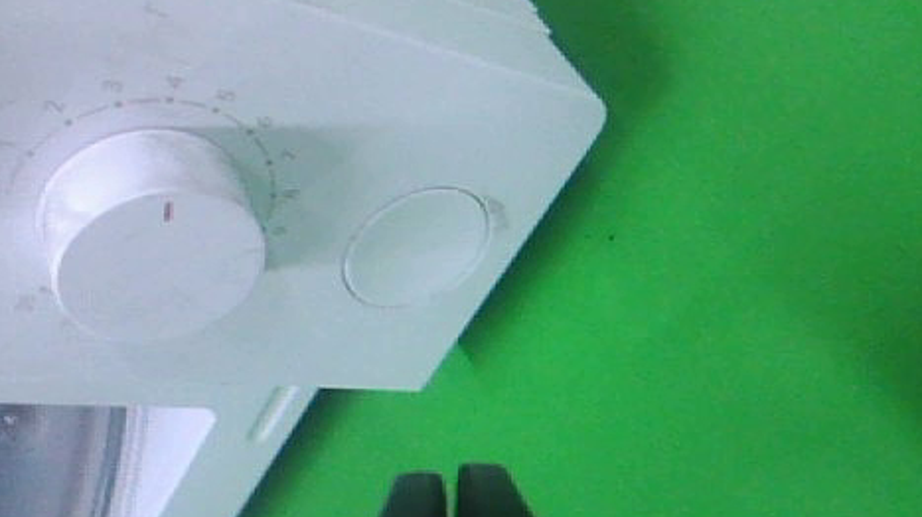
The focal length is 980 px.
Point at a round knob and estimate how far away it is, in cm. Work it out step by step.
Location: (153, 235)
Edge pixels: (103, 139), (189, 334)
Size in pixels = √((189 − 103)² + (334 − 139)²) = 213 px
Actual size ≈ 3.8 cm
Distance from the camera = focal length × actual size / size in pixels = 980 × 3.8 / 213 = 17.5 cm
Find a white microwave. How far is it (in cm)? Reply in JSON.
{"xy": [287, 4], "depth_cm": 16.4}
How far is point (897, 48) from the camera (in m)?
0.185
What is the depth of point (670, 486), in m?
0.207
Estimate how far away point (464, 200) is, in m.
0.206
